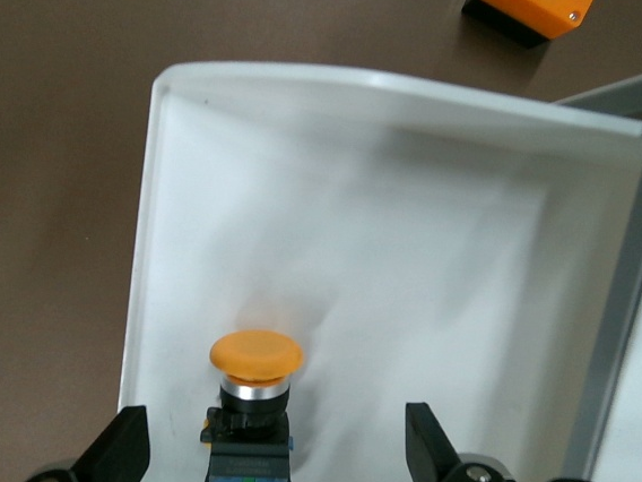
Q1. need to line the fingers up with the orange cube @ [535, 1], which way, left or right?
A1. Right.

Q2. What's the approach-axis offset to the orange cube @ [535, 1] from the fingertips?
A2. 19.5 centimetres.

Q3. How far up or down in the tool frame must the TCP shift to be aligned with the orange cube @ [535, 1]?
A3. Up by 23.0 centimetres.

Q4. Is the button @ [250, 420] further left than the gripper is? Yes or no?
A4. Yes.

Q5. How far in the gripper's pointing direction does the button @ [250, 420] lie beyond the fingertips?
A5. 0.9 centimetres.

